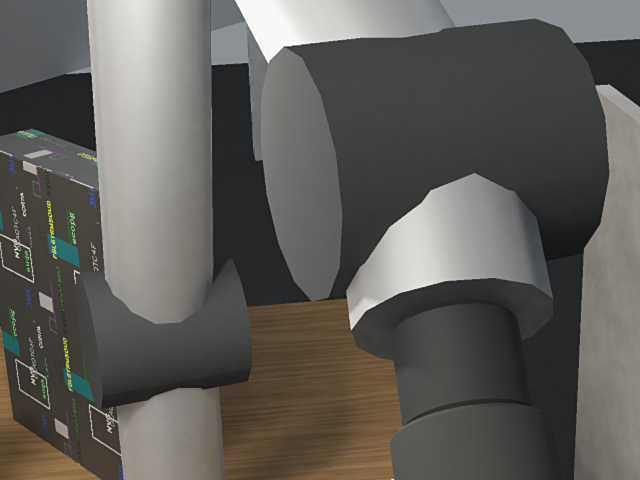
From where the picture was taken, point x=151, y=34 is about 74.0 centimeters away.
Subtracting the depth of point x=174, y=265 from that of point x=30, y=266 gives 23.5 centimeters.
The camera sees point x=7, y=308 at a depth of 112.0 centimeters.
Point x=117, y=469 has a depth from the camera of 104.6 centimeters.
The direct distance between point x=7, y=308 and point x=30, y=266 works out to 7.5 centimeters.
